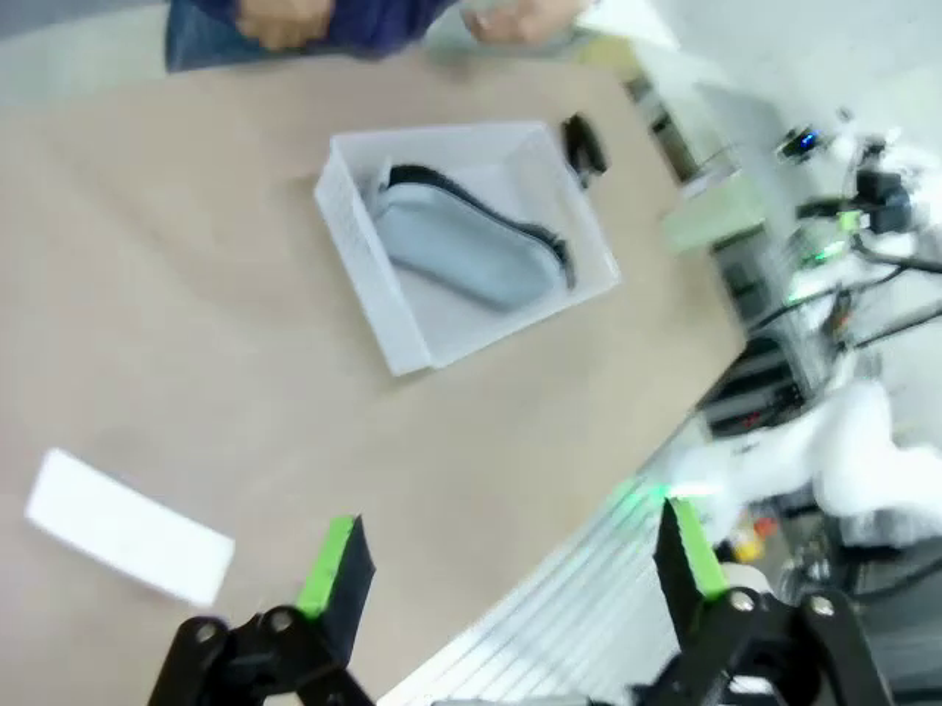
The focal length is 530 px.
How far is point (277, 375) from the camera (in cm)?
41.3
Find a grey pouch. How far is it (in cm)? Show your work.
Position in the image: (439, 234)
Opposite edges: (375, 196), (554, 290)
Size in pixels = sqrt((554 - 375)^2 + (290 - 196)^2) = 202 px
True size ≈ 19.7 cm
Depth = focal length * true size / size in pixels = 530 * 19.7 / 202 = 51.7 cm
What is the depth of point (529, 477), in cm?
54.0
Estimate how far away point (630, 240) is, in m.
0.757
